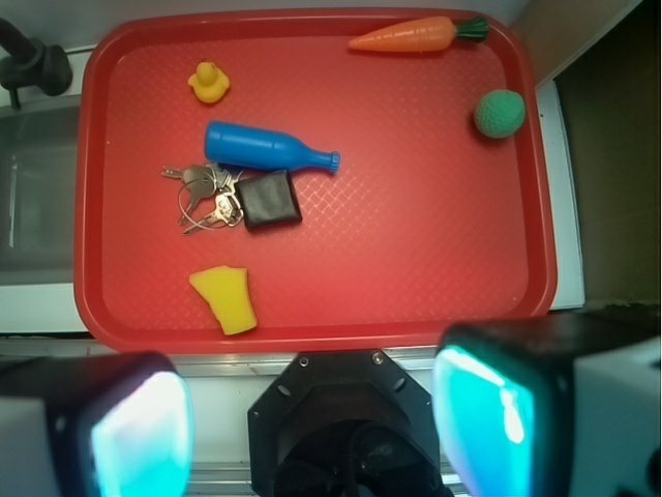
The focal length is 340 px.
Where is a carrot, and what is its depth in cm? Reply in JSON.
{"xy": [430, 33], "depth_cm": 29.6}
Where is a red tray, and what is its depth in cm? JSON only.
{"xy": [426, 235], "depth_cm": 30.7}
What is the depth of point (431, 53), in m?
0.318
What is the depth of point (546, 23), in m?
0.269
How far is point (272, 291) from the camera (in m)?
0.301
